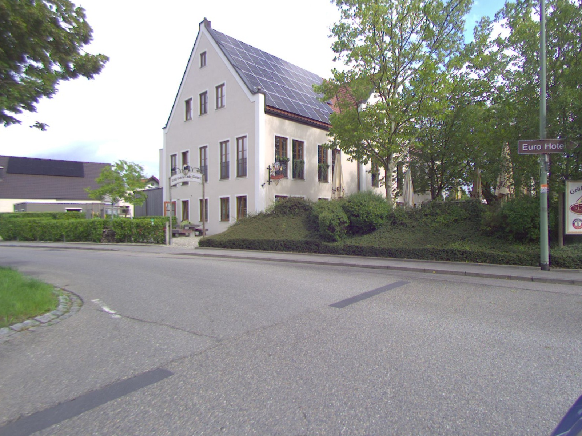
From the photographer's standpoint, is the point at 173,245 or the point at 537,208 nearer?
the point at 537,208

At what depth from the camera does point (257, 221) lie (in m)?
15.2

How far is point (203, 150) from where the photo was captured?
25.2 meters

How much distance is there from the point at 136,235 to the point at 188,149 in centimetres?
963

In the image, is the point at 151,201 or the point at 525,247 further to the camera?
the point at 151,201

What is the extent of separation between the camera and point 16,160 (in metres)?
43.9

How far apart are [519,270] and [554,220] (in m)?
1.92

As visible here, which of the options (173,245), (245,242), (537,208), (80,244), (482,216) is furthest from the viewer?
(80,244)

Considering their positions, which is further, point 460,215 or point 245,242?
point 245,242

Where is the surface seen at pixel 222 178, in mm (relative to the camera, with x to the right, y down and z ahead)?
(-4309, -2440, 23080)

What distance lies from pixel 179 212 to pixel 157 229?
10152mm

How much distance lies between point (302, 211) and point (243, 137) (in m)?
11.5

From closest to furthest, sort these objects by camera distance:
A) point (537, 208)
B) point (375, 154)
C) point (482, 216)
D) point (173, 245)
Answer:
point (537, 208)
point (482, 216)
point (173, 245)
point (375, 154)

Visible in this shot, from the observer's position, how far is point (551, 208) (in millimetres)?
9493

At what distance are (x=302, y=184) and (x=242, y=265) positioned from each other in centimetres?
1295

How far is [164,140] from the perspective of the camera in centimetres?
2862

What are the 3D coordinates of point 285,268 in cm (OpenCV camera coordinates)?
(-15, 133, 997)

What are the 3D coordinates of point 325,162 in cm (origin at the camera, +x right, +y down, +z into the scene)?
(236, -358, 2423)

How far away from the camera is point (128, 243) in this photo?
17911 millimetres

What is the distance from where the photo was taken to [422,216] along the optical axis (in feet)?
39.1

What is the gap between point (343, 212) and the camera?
40.0 ft

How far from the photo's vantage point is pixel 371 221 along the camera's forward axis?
39.7 feet

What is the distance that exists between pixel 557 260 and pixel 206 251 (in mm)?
11462
